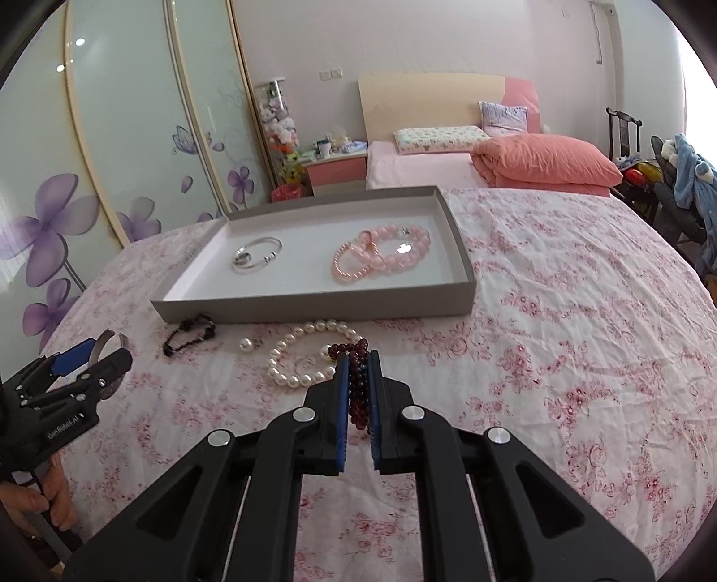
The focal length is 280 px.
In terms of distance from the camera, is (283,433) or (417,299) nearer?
(283,433)

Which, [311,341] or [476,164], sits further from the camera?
[476,164]

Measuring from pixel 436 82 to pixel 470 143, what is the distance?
2.120ft

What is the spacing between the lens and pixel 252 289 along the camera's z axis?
28.5cm

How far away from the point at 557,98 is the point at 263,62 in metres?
2.53

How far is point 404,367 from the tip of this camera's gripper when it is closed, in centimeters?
6.8

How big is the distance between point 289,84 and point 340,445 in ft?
8.01

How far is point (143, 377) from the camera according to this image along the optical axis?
20.8 centimetres

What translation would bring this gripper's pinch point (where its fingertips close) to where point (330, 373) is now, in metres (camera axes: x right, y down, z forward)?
(-0.020, 0.021, 0.056)

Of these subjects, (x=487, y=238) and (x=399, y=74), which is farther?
(x=399, y=74)

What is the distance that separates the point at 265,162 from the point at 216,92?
824mm

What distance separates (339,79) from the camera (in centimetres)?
169.9

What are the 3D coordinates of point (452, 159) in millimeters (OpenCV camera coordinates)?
(568, -794, 1469)

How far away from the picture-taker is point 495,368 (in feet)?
0.56

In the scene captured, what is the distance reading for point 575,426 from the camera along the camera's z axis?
12.0 centimetres

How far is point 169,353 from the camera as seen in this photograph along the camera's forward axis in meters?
0.22

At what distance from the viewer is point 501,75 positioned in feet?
4.86

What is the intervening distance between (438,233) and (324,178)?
1835 millimetres

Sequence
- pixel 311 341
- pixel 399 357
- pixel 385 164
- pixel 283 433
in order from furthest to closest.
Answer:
pixel 385 164, pixel 311 341, pixel 399 357, pixel 283 433

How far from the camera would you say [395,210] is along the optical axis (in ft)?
1.18

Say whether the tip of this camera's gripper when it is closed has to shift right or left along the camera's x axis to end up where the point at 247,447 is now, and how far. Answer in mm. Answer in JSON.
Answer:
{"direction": "left", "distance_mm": 33}

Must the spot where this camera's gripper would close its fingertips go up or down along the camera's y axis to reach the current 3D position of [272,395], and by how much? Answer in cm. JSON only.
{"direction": "down", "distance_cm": 4.0}

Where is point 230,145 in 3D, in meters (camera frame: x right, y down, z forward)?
(-0.887, -1.007, 1.576)

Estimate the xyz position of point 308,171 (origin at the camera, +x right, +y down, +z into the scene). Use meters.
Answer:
(-0.390, -0.928, 1.987)

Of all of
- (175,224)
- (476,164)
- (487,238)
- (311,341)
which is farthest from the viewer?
(476,164)

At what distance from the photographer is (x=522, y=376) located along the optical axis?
0.16 meters

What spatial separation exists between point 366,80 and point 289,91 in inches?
24.73
